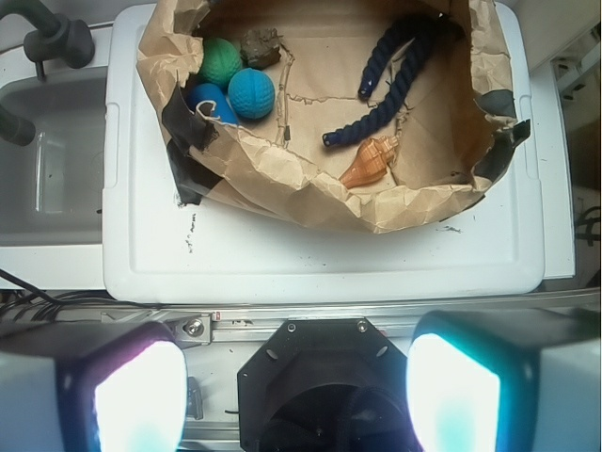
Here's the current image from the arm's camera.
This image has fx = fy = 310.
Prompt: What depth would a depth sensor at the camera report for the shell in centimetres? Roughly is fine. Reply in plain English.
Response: Its depth is about 26 cm.

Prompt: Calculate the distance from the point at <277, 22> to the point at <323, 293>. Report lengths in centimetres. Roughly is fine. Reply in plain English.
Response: Best guess: 25 cm.

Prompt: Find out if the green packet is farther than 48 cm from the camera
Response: I can't see the green packet here.

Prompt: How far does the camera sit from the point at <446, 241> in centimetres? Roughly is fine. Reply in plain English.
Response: Somewhere near 27 cm.

